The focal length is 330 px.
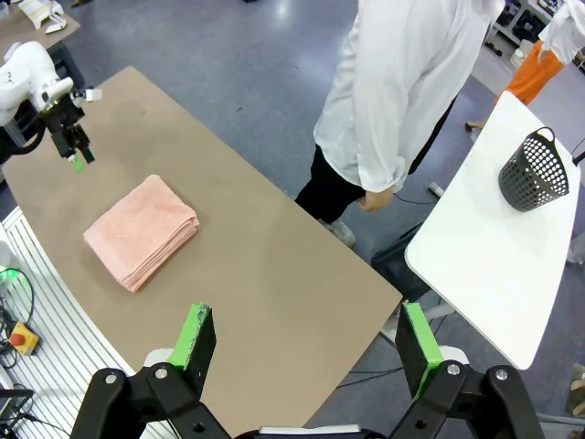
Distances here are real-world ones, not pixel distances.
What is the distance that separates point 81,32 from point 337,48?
2.403 metres

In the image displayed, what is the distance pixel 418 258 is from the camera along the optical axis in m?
0.891

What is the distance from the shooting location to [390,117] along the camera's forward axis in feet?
2.135

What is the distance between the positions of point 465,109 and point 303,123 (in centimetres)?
154.8

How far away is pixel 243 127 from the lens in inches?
80.37

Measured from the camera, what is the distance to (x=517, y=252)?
96.6cm

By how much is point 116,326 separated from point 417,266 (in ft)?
2.650

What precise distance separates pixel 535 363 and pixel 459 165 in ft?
5.134

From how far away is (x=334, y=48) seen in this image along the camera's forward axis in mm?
2521

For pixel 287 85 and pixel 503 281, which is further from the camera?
pixel 287 85

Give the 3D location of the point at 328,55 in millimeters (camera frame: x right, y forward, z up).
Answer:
(284, 2469, 1400)

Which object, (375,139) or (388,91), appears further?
(375,139)

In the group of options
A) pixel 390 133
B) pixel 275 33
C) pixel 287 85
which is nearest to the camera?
pixel 390 133

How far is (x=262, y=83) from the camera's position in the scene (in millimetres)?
2219

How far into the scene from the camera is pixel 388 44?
0.548 m

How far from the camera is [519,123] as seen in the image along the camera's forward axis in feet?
4.126

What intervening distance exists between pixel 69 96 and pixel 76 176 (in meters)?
0.323

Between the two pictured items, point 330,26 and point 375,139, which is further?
point 330,26

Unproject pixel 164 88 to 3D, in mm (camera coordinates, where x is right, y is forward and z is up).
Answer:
(-917, 2080, 970)

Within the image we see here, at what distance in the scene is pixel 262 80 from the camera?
222.6cm

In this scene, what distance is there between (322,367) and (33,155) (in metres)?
1.077

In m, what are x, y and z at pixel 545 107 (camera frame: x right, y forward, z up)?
(2.765, 2.710, 1.293)

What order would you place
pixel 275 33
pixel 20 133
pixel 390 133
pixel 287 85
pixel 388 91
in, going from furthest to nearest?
pixel 275 33 → pixel 287 85 → pixel 20 133 → pixel 390 133 → pixel 388 91
